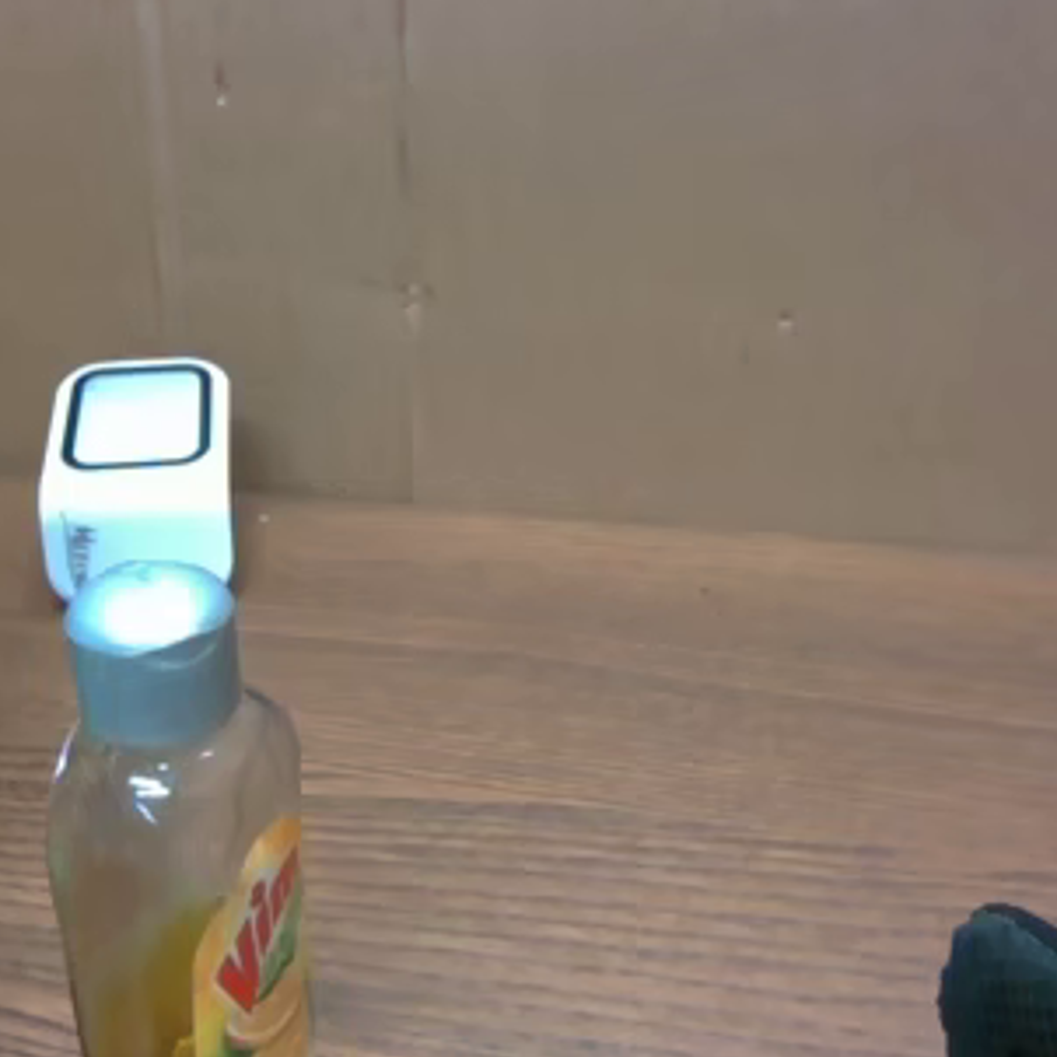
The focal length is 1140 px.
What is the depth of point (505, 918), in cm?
35.8
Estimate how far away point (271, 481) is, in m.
0.685
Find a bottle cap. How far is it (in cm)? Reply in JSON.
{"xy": [152, 610], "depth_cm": 20.6}
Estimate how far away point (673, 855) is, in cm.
38.4
